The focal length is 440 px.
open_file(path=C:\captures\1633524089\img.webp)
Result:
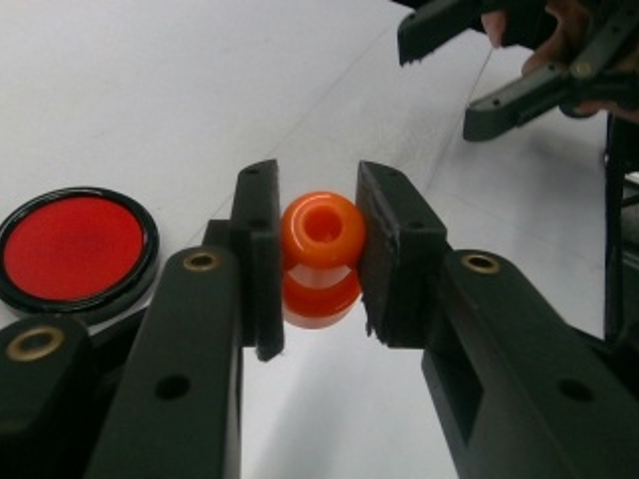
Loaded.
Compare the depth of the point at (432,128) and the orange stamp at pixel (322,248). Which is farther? That would be the point at (432,128).
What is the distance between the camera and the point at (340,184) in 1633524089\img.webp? Its depth is about 25 centimeters.
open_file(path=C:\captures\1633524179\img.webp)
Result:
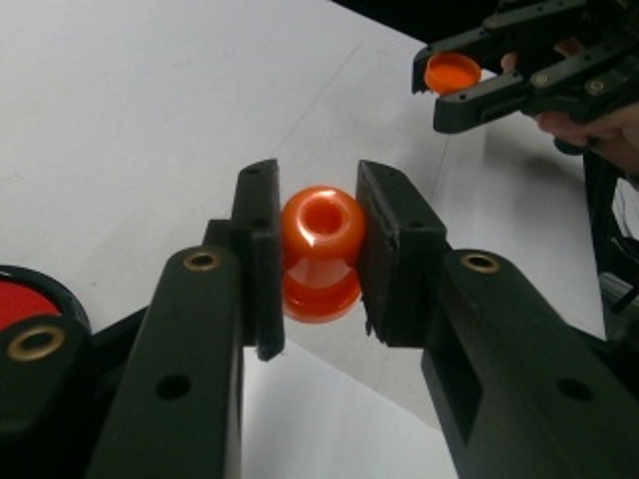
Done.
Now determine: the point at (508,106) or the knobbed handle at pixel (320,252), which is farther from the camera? The point at (508,106).
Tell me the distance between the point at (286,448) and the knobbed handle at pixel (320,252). It comes to 9 centimeters.
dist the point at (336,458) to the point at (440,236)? Close to 10 centimeters.
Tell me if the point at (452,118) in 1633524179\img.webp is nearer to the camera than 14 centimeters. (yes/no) No.
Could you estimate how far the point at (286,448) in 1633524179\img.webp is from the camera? 15 centimeters or so.
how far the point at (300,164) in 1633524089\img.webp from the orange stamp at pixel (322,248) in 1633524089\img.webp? 17 centimeters or so.
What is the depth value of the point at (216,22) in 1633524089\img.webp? The depth is 34 centimeters.
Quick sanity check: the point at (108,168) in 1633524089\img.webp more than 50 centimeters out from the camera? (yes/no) No.
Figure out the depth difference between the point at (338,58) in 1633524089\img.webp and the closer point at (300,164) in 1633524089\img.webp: Depth difference is 9 centimeters.
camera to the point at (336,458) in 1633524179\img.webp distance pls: It's roughly 15 centimeters from the lens.
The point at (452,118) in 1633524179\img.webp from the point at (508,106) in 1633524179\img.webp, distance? It's about 3 centimeters.
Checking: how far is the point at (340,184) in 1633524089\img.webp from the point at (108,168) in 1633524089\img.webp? Approximately 13 centimeters.
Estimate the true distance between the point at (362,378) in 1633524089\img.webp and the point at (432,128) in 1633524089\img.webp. Looks like 20 centimeters.
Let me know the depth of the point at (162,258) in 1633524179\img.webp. Roughly 18 centimeters.
